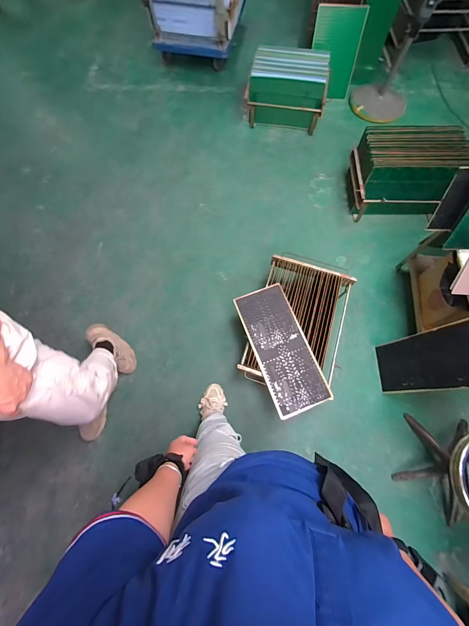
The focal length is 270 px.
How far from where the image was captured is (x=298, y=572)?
21.9cm

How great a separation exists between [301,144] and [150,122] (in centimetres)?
101.0

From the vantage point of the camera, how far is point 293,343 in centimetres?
116.0

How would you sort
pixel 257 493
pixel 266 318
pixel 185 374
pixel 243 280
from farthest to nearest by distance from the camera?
pixel 243 280
pixel 185 374
pixel 266 318
pixel 257 493

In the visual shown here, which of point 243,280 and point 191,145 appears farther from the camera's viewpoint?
point 191,145

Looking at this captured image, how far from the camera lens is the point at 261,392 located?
51.02 inches

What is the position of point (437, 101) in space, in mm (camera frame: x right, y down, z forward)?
(1364, -1417, 1746)

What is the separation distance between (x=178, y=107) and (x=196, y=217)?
83.4 cm

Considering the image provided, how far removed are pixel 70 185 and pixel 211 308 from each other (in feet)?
3.82

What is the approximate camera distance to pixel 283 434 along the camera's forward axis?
1243 mm

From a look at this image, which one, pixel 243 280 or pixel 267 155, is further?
pixel 267 155

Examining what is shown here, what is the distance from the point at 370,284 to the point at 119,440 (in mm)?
1463

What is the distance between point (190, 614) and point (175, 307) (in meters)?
1.32

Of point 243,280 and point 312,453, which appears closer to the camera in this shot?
point 312,453

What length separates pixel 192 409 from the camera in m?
1.32

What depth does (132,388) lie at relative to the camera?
1.34 meters

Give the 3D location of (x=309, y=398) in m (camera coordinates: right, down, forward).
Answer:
(0.296, 0.334, 1.088)

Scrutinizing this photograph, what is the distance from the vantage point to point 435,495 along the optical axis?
45.22 inches

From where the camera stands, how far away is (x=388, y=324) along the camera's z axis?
1384 mm

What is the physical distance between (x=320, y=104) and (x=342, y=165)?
15.87 inches

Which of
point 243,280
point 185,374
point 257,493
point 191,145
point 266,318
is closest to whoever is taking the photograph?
point 257,493

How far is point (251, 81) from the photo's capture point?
61.92 inches

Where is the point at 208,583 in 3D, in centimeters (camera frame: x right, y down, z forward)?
(-1.8, 19.2, 20.4)
